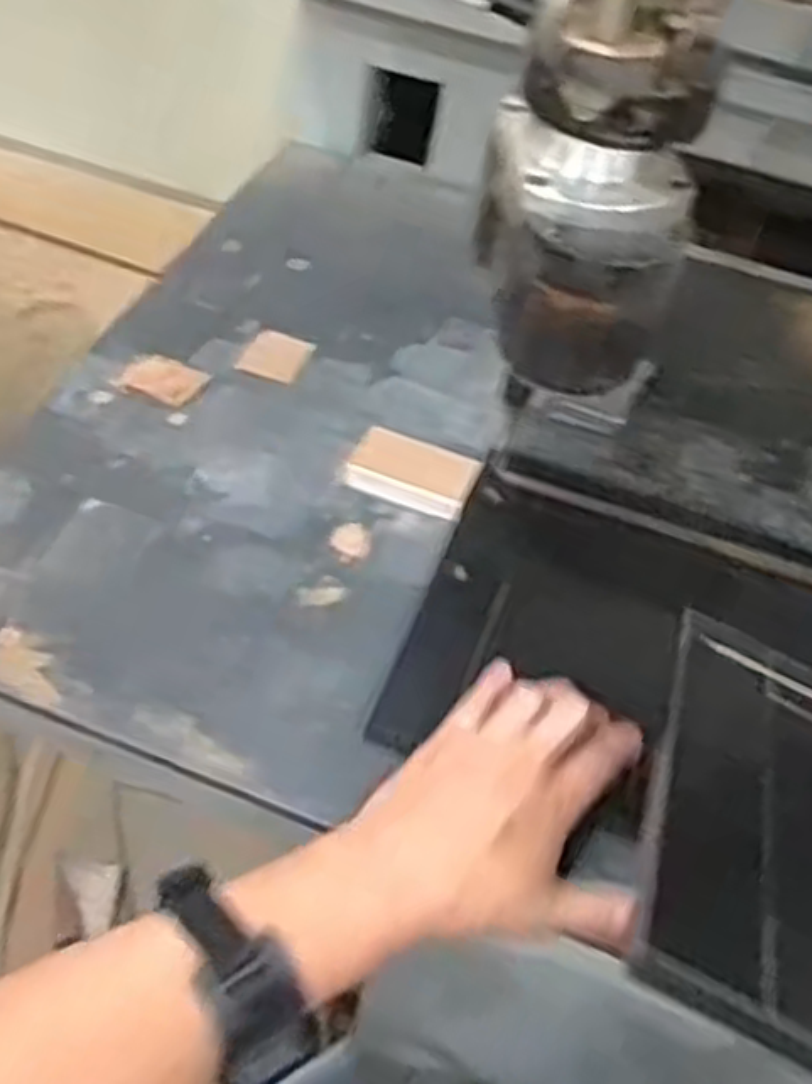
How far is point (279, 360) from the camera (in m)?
0.73
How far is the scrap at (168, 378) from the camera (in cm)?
70.4
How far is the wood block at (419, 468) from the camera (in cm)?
65.5
